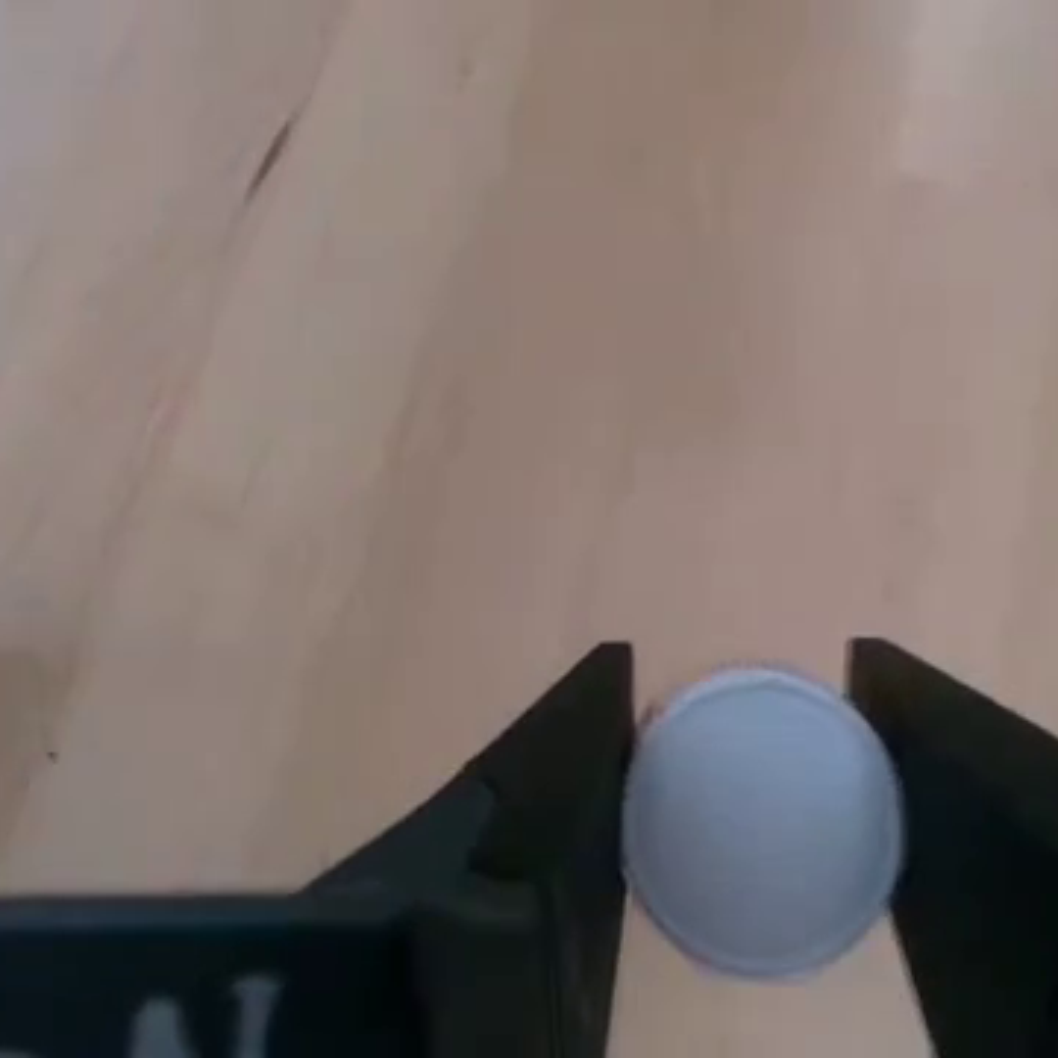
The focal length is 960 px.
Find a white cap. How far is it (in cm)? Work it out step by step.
Location: (765, 839)
Edges: (762, 668), (762, 977)
Size in pixels = 977 − 668 = 309 px
Real size ≈ 2.7 cm
Depth = focal length × real size / size in pixels = 960 × 2.7 / 309 = 8.4 cm
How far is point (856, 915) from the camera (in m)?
0.083
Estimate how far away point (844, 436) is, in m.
0.219
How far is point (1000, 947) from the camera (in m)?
0.072
